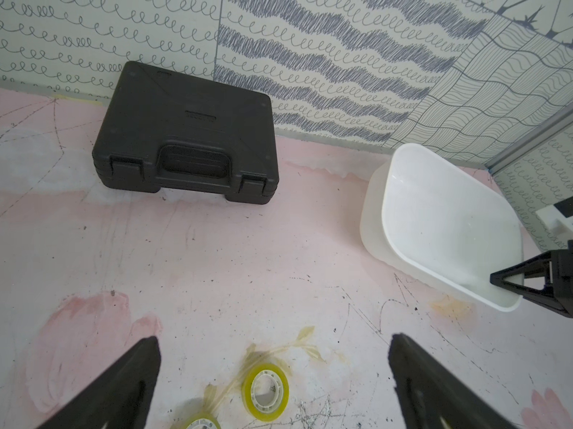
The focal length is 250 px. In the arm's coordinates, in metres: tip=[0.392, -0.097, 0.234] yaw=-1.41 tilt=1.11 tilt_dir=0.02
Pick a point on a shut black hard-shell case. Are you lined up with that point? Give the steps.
Shut black hard-shell case: pixel (186, 131)
Spot straight below the gripper: (219, 383)
Gap right in the picture ≈ -0.088 m
Gap up in the picture ≈ 0.264 m
Picture right, in the arm's axes = (cos(yaw), sin(yaw)) = (cos(-1.41), sin(-1.41)) = (0.160, -0.987)
Picture up, in the arm's axes = (-sin(yaw), cos(yaw)) = (0.987, 0.160)
Move = gap right × picture right + gap up × picture up = -0.088 × (0.160, -0.987) + 0.264 × (0.987, 0.160) = (0.246, 0.129) m
Goal = tip + move = (0.392, -0.097) + (0.246, 0.129) = (0.638, 0.032) m
Length of the move = √(0.246² + 0.129²) = 0.278 m
Lined up (within 0.02 m)? 0.278 ≥ 0.02, so no
